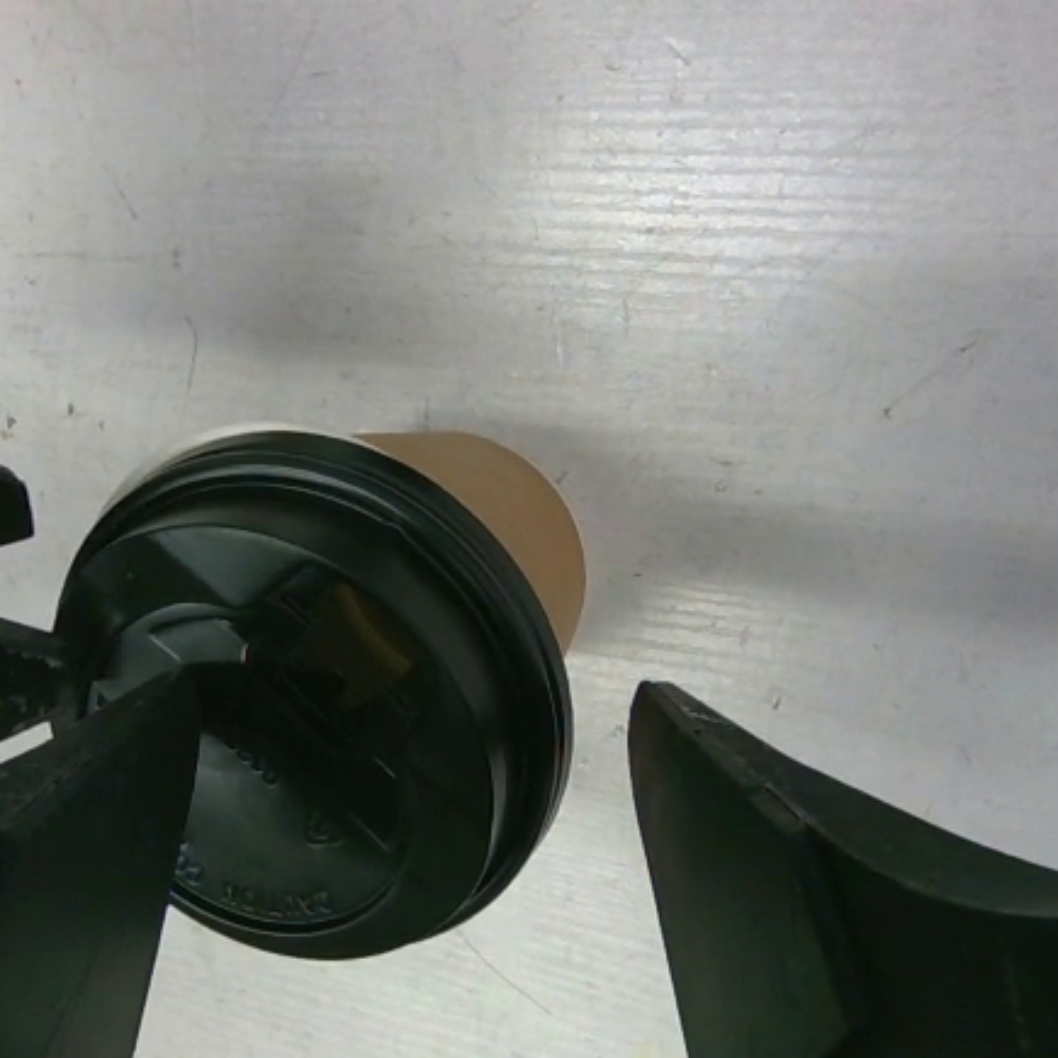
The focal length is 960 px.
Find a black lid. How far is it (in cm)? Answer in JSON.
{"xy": [366, 643], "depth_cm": 13.1}
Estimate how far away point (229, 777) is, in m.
0.147
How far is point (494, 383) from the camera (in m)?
0.226
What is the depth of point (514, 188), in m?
0.212
